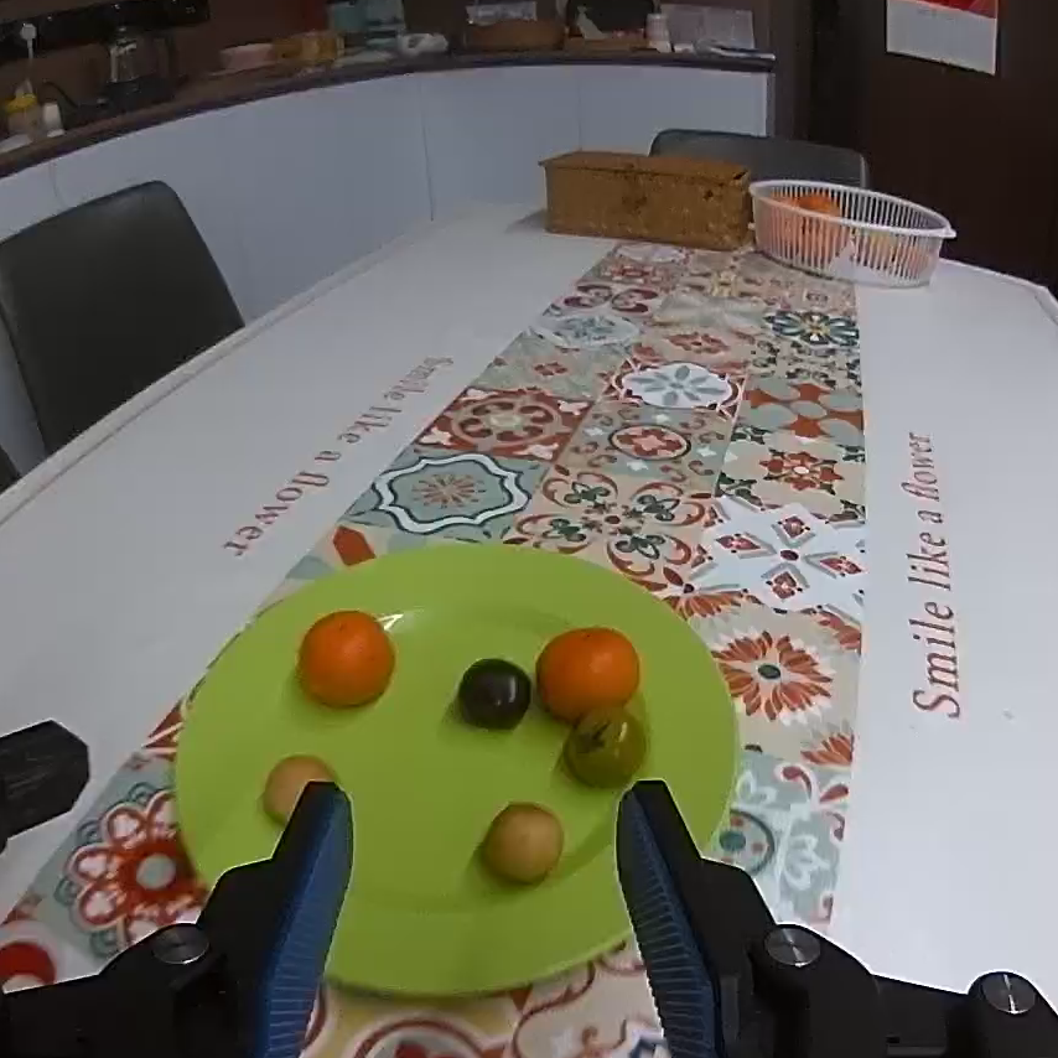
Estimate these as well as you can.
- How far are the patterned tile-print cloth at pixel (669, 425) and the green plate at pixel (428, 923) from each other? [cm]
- 37 cm
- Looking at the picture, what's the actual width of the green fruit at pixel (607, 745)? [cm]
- 3 cm
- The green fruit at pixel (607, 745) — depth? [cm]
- 26 cm
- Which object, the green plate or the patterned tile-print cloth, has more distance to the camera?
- the patterned tile-print cloth
